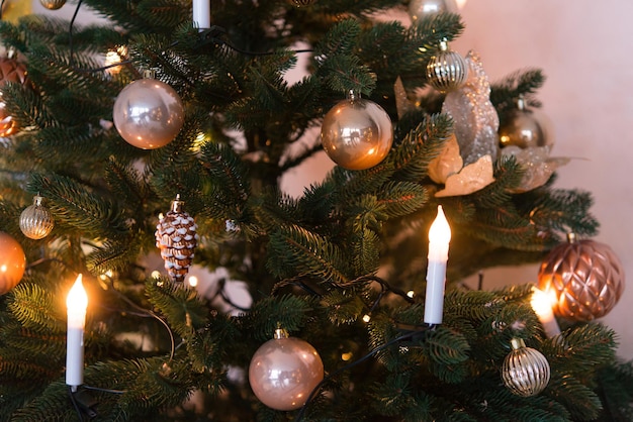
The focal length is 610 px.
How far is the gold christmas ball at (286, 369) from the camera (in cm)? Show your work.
Endpoints: (308, 342), (263, 404)
True size ≈ 7.0 cm
Apparent size = √((308 − 263)² + (404 − 342)²) = 77 px
Depth = focal length × true size ÷ apparent size = 610 × 7.0 ÷ 77 = 55.5 cm
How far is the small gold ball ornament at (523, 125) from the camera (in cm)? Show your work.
Endpoints: (499, 135), (552, 135)
True size ≈ 7.4 cm
Apparent size = 552 − 499 = 53 px
Depth = focal length × true size ÷ apparent size = 610 × 7.4 ÷ 53 = 85.2 cm
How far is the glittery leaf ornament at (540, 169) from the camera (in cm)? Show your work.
Endpoints: (501, 157), (569, 157)
True size ≈ 8.3 cm
Apparent size = 569 − 501 = 68 px
Depth = focal length × true size ÷ apparent size = 610 × 8.3 ÷ 68 = 74.5 cm
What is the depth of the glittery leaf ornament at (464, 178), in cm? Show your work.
Endpoints: (435, 196), (492, 164)
True size ≈ 7.3 cm
Apparent size = √((492 − 435)² + (196 − 164)²) = 65 px
Depth = focal length × true size ÷ apparent size = 610 × 7.3 ÷ 65 = 68.5 cm
